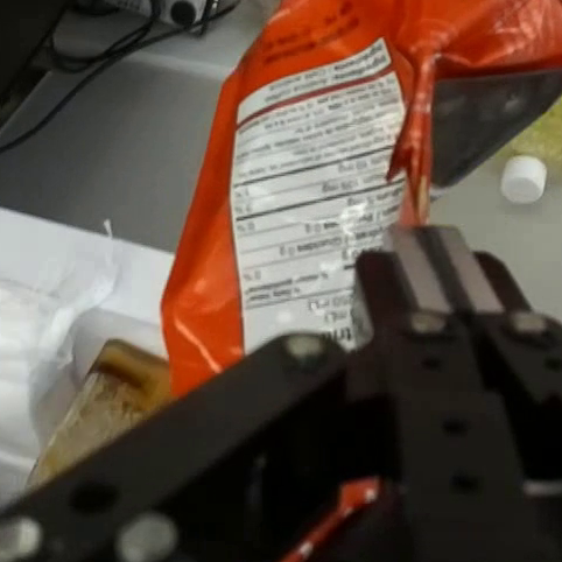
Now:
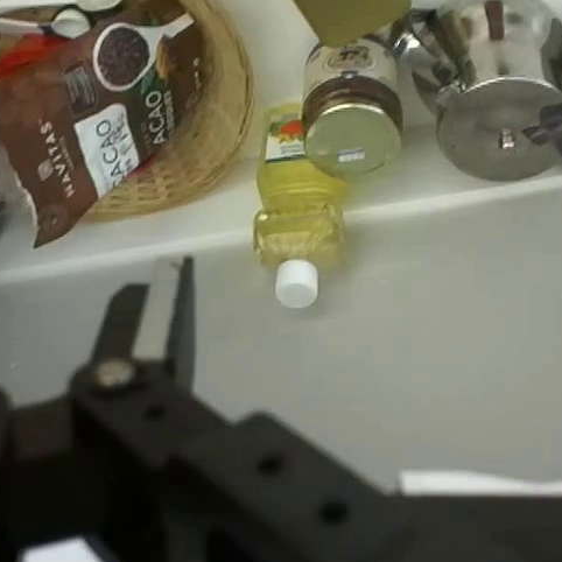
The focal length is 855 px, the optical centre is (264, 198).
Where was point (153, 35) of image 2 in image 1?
out of view
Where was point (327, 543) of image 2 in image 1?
on the gripper
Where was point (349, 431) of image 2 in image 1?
hidden
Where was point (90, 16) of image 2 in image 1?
out of view
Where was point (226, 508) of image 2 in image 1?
on the gripper
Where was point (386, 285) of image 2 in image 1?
out of view
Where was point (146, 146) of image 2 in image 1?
out of view
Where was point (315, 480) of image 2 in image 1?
on the gripper
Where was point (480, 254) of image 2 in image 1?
out of view
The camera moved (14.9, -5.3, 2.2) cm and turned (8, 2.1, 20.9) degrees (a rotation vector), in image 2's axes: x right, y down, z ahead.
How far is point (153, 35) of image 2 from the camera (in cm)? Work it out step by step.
Same point in image 1: out of view, so can't triangulate
Depth ≈ 67.6 cm
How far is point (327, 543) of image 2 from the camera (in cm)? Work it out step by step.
Same point in image 1: it moves with the camera, so can't triangulate
Depth ≈ 8.1 cm
